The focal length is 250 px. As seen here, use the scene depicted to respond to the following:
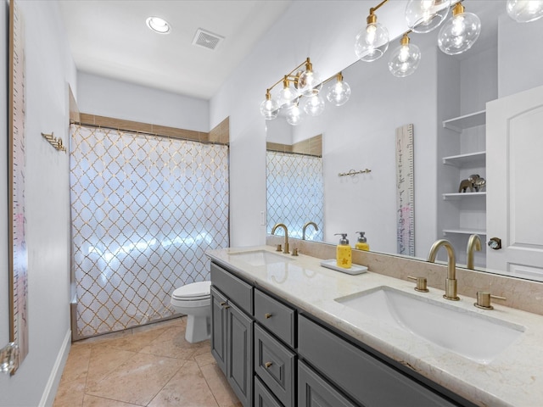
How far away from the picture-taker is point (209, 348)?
209 centimetres

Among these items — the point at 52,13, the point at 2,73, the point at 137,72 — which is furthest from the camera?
the point at 137,72

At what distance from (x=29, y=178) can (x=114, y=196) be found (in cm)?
118

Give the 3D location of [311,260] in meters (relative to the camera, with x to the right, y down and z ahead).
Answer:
(0.25, 0.35, 1.55)

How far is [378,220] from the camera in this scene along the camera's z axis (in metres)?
1.28

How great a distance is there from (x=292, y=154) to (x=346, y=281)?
41.4 inches

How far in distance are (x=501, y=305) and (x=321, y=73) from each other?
4.91 feet

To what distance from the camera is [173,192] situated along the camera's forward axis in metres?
2.59

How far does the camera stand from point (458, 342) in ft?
2.58

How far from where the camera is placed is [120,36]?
2145mm

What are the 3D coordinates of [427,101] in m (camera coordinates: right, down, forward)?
(0.66, -0.43, 1.08)

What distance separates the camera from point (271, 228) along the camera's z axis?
2.09m

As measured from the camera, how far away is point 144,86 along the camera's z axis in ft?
9.84

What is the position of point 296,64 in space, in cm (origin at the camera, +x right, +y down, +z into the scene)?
(18, -101, 185)

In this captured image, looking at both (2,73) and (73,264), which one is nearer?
(2,73)

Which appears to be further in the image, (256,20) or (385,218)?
(256,20)

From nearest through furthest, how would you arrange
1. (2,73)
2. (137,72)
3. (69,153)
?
(2,73), (69,153), (137,72)

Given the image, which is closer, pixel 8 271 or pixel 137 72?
pixel 8 271

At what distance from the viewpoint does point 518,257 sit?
33.4 inches

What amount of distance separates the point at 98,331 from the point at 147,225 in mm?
1020

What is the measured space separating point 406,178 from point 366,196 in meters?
0.23

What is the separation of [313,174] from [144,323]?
2.19m

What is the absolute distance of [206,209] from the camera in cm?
275
